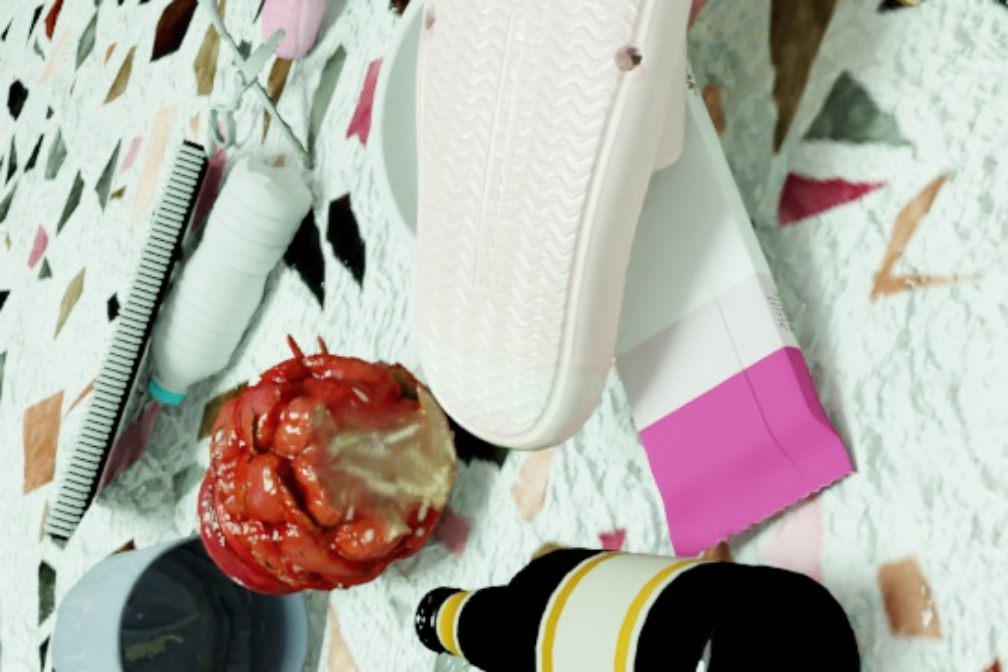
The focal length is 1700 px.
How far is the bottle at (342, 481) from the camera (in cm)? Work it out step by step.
Opposite edges: (204, 470), (456, 470)
Real size ≈ 10.1 cm
Apparent size = 456 - 204 = 252 px
Depth = focal length · real size / apparent size = 1700 · 10.1 / 252 = 68.1 cm
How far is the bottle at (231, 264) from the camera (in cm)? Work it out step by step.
Opposite edges: (285, 158), (163, 402)
Real size ≈ 14.1 cm
Apparent size = √((285 - 163)² + (402 - 158)²) = 273 px
Depth = focal length · real size / apparent size = 1700 · 14.1 / 273 = 87.8 cm
